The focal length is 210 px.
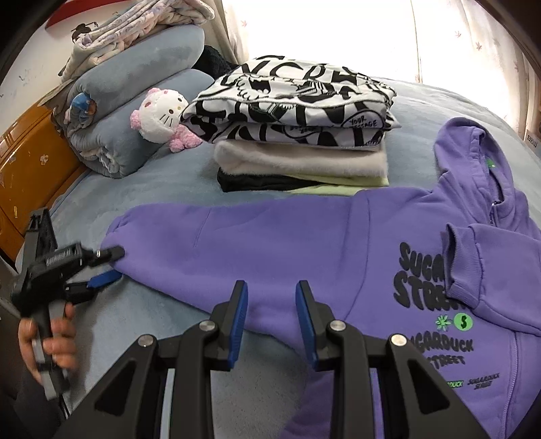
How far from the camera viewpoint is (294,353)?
0.15 m

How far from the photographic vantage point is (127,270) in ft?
0.71

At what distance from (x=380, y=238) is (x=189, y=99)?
71.3 cm

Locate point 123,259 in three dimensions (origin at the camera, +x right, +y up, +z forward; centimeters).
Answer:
(-20.1, -3.8, 22.8)

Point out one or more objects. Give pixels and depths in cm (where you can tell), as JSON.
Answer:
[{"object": "hood", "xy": [473, 151]}, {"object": "grey-blue bed", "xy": [176, 188], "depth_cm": 35.8}, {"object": "purple hoodie", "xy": [304, 242], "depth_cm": 21.5}, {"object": "ribbed cuff", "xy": [117, 232], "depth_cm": 27.7}]

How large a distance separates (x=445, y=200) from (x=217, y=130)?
339 millimetres

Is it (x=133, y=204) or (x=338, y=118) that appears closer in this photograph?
(x=338, y=118)

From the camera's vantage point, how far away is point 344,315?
0.15m

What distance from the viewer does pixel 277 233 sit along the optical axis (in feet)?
0.76

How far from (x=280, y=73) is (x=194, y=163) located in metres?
0.26

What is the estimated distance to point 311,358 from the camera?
0.220ft

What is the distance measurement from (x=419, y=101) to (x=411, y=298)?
27.41 inches

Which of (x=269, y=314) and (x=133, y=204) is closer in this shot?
(x=269, y=314)

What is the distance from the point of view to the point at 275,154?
0.27 meters

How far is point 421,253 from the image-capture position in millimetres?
176

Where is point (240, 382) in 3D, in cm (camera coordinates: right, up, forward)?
(-2.5, -12.5, 13.7)

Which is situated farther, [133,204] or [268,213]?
[133,204]

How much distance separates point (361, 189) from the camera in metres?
0.26
